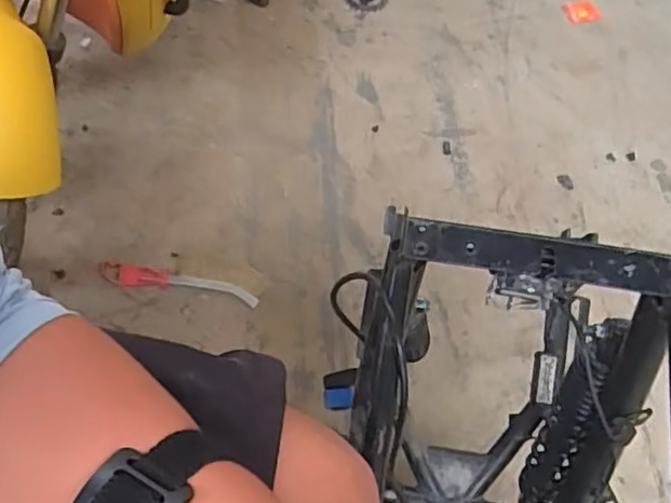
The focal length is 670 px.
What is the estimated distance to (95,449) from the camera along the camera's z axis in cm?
26.5

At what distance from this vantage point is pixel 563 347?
0.759m

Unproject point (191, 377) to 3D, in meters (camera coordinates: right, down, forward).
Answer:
(-0.076, 0.067, 0.353)

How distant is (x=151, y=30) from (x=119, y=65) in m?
0.321

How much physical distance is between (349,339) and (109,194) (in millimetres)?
430

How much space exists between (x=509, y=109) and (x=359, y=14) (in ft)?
1.099

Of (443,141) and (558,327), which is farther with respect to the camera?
(443,141)

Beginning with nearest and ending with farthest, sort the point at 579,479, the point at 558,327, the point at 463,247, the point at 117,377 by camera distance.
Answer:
the point at 117,377 → the point at 463,247 → the point at 579,479 → the point at 558,327

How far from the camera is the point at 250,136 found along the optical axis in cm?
110.4

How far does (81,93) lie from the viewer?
110.6cm

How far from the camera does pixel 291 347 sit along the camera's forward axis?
0.939 metres

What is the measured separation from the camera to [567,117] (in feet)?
3.923

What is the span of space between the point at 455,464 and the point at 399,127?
59.9 cm

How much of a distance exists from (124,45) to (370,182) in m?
0.428

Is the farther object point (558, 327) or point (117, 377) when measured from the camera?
point (558, 327)

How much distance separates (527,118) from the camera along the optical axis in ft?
3.866

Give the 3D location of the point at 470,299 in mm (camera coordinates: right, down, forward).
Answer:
(205, 73, 1021)

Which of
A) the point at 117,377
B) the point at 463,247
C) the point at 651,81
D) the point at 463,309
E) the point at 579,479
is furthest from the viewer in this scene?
the point at 651,81

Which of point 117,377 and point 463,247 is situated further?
point 463,247

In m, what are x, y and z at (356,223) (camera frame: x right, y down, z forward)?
(0.032, -0.043, 1.043)

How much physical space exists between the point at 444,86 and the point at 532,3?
1.020 feet

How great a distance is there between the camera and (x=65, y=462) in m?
0.261

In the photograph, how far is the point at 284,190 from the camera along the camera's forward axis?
106.7cm
